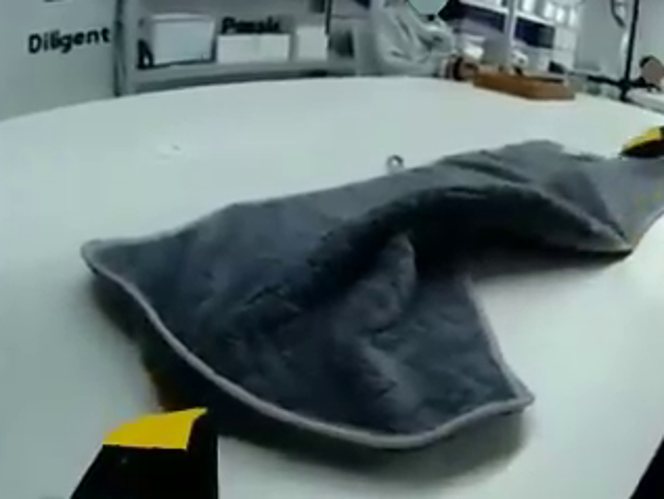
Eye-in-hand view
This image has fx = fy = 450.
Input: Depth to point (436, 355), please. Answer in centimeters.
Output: 22.0 cm or so.
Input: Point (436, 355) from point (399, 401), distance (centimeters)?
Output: Estimated: 4.7 cm.
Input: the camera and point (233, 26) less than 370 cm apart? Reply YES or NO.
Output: YES
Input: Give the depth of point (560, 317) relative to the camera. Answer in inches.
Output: I'd say 10.0 in.
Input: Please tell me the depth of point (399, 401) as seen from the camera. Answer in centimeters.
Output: Estimated at 18.2 cm.
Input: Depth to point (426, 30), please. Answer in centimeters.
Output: Looks like 174.4 cm.
